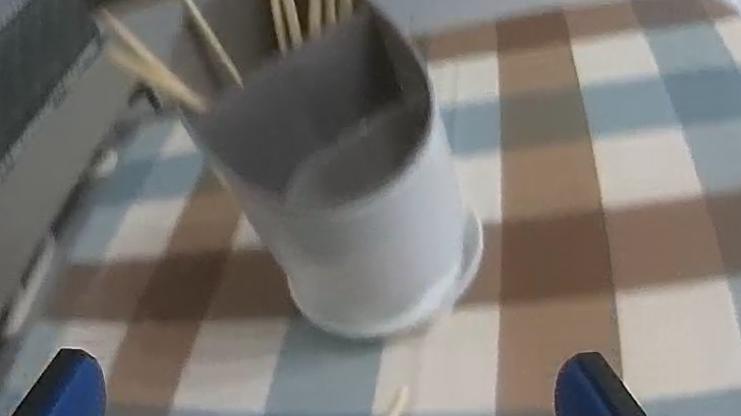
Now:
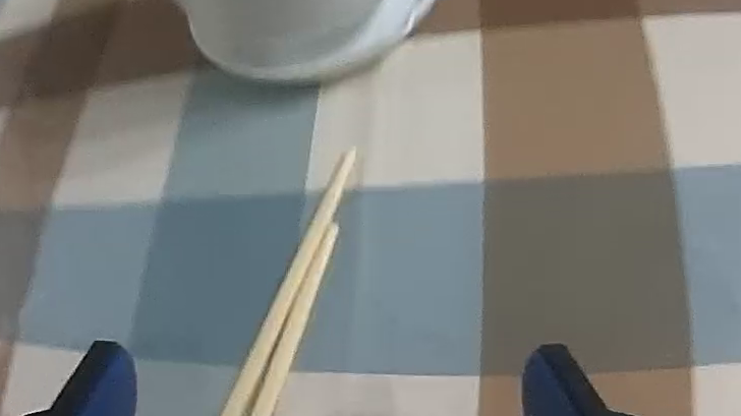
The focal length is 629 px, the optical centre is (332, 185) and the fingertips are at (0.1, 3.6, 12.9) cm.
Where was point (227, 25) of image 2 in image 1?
[321, 297]
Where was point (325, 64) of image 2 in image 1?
[389, 326]
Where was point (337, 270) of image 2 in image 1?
out of view
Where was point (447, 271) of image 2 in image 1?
out of view
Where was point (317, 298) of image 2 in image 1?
out of view
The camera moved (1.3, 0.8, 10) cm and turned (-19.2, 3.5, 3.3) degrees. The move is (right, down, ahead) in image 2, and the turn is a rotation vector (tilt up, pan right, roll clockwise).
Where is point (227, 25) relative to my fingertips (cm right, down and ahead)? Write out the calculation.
Same point in image 1: (321, 297)
Lens distortion: too large to triangulate
Estimated depth ≈ 21.2 cm
Right of the camera ≈ -3.7 cm
Down from the camera ≈ -5.6 cm
From the fingertips = (right, down, depth) - fingertips = (-3.7, -5.6, 21.2) - (0.1, 3.6, 12.9) = (-3.8, -9.2, 8.3) cm
Between the fingers? no
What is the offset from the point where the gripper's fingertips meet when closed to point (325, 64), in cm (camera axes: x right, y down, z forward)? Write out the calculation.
Same point in image 1: (389, 326)
Lens distortion: too large to triangulate
Estimated depth ≈ 22.4 cm
Right of the camera = (x - centre x) * depth / focal length = (325 - 332) * 22.4 / 629 = -0.2 cm
Down from the camera = (y - centre y) * depth / focal length = (64 - 185) * 22.4 / 629 = -4.3 cm
From the fingertips = (right, down, depth) - fingertips = (-0.2, -4.3, 22.4) - (0.1, 3.6, 12.9) = (-0.3, -7.9, 9.5) cm
Between the fingers? no
